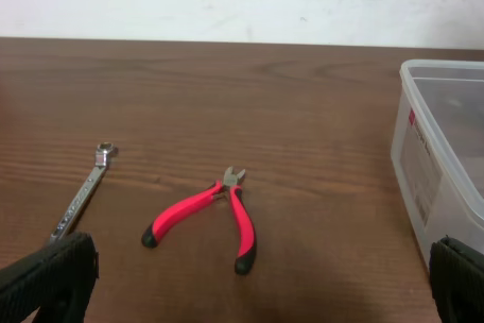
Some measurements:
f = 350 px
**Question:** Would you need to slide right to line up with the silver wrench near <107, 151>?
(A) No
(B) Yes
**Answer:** (A) No

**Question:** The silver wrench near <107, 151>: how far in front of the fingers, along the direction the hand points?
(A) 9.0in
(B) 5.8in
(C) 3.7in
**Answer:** (A) 9.0in

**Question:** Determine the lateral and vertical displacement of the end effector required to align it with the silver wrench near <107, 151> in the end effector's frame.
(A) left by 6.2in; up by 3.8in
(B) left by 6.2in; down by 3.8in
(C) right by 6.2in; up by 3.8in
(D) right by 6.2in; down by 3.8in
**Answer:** (B) left by 6.2in; down by 3.8in

